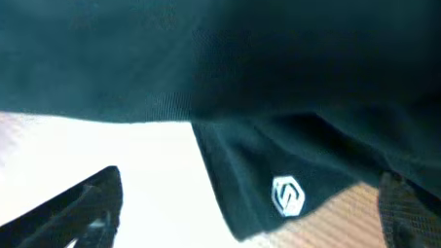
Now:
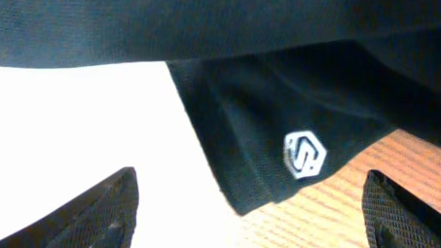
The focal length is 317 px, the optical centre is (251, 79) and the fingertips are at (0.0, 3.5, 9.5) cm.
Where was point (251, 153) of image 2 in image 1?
[246, 191]
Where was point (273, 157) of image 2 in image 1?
[263, 194]
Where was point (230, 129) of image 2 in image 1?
[230, 170]
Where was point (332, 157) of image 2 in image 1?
[310, 199]
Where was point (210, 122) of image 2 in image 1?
[219, 166]
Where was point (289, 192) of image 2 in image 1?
[275, 224]
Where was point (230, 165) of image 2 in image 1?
[231, 199]
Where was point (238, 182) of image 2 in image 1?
[235, 212]
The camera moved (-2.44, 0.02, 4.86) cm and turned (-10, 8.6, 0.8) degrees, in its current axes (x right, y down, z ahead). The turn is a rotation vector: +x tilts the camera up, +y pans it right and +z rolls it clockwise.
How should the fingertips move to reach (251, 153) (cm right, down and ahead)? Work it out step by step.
Same point in image 1: (246, 191)
Lens distortion: small
With the camera's turn undone = (246, 191) rotated by (10, -8.6, -0.8) degrees = (200, 133)
Disparity in x = 200 - 251 = -51 px
Pixels from centre = 200 - 251 = -51 px
Depth = (focal length * move right - pixels from centre * move ahead) / disparity = (317 * (-2.44) - (-51) * 4.86) / (-51) = (-773.48 - (-247.86)) / (-51) = -525.62 / (-51) = 10.3 cm
Right of the camera = (x - centre x) * depth / focal length = (251 - 251) * 10.3 / 317 = 0.0 cm
Down from the camera = (y - centre y) * depth / focal length = (153 - 79) * 10.3 / 317 = 2.4 cm
Offset = (right, down, depth) - fingertips = (0.0, 2.4, 10.3) - (0.0, 3.5, 9.5) = (0.0, -1.1, 0.8) cm
Between the fingers? maybe
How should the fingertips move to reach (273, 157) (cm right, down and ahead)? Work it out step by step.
Same point in image 1: (263, 194)
Lens distortion: small
With the camera's turn undone = (263, 194) rotated by (10, -8.6, -0.8) degrees = (217, 135)
Disparity in x = 217 - 273 = -56 px
Pixels from centre = 217 - 251 = -34 px
Depth = (focal length * move right - pixels from centre * move ahead) / disparity = (317 * (-2.44) - (-34) * 4.86) / (-56) = (-773.48 - (-165.24)) / (-56) = -608.24 / (-56) = 10.9 cm
Right of the camera = (x - centre x) * depth / focal length = (273 - 251) * 10.9 / 317 = 0.8 cm
Down from the camera = (y - centre y) * depth / focal length = (157 - 79) * 10.9 / 317 = 2.7 cm
Offset = (right, down, depth) - fingertips = (0.8, 2.7, 10.9) - (0.0, 3.5, 9.5) = (0.8, -0.8, 1.4) cm
Between the fingers? no
